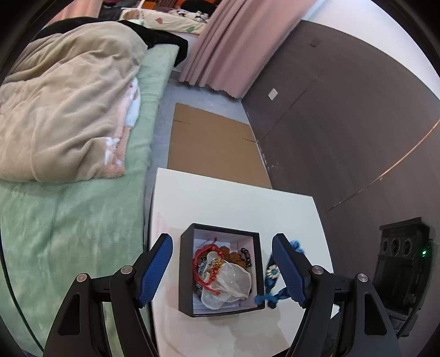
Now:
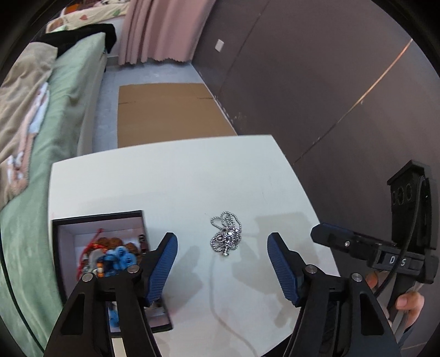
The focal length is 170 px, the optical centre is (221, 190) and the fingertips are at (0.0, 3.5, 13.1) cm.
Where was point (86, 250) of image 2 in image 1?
[204, 250]
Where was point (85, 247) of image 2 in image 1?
[201, 248]
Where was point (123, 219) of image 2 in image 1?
[237, 234]
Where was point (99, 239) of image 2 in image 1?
[210, 244]
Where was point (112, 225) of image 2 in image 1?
[223, 237]
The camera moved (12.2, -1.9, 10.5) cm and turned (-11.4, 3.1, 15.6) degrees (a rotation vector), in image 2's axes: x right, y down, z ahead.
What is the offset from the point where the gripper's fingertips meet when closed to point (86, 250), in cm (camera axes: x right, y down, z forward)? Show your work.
Same point in image 1: (204, 250)
Lens distortion: too large to triangulate
Estimated depth ≈ 13.0 cm
Right of the camera ≈ -14.4 cm
Down from the camera ≈ 6.4 cm
From the fingertips = (right, down, depth) - fingertips = (-14.4, 6.4, 13.0) - (0.0, 3.5, 13.1) = (-14.4, 2.9, -0.1) cm
Between the fingers? no
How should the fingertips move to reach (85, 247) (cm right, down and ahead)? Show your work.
Same point in image 1: (201, 248)
Lens distortion: too large to triangulate
Estimated depth ≈ 14.4 cm
Right of the camera ≈ -16.0 cm
Down from the camera ≈ 6.7 cm
From the fingertips = (right, down, depth) - fingertips = (-16.0, 6.7, 14.4) - (0.0, 3.5, 13.1) = (-16.0, 3.2, 1.3) cm
Between the fingers? no
